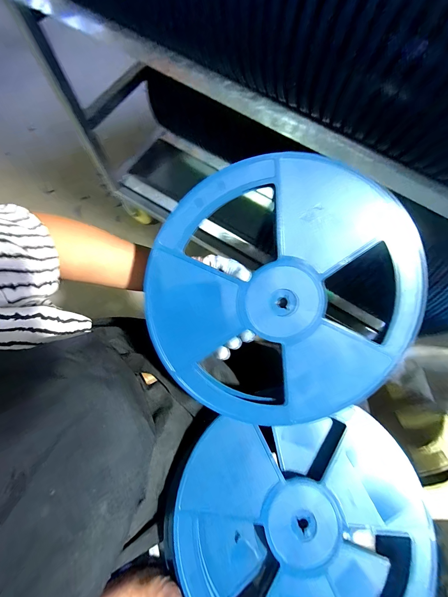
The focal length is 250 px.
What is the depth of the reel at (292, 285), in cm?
29.9
